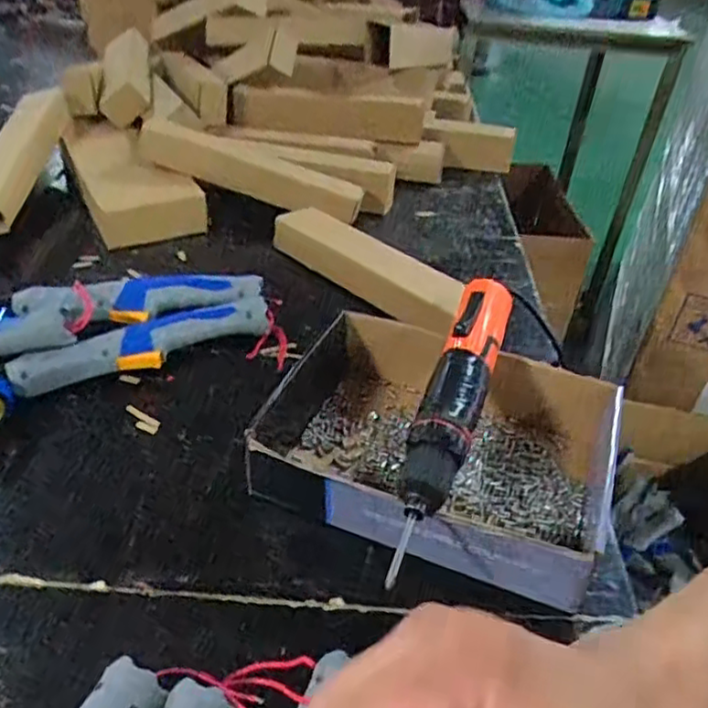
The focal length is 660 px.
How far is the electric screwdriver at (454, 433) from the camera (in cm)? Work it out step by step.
Edges: (491, 278), (387, 590)
True size across the view ≈ 22.4 cm
Size in the image = √((491 − 387)² + (590 − 278)²) = 329 px
Depth = focal length × true size / size in the image = 660 × 22.4 / 329 = 44.9 cm
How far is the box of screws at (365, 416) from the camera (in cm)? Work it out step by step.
Edges: (257, 411), (605, 535)
True size across the view ≈ 28.3 cm
Size in the image = √((605 − 257)² + (535 − 411)²) = 369 px
Depth = focal length × true size / size in the image = 660 × 28.3 / 369 = 50.6 cm
